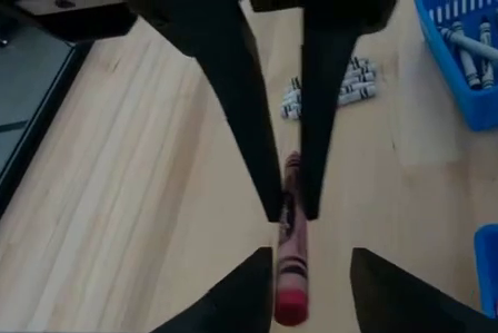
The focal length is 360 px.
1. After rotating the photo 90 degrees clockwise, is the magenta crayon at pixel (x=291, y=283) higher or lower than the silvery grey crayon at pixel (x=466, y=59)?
Higher.
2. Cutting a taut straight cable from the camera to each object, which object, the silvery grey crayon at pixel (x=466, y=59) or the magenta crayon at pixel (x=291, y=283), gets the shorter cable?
The magenta crayon.
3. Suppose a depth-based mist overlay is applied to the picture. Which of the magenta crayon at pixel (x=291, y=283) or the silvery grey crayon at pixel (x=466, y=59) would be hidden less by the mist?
The magenta crayon.
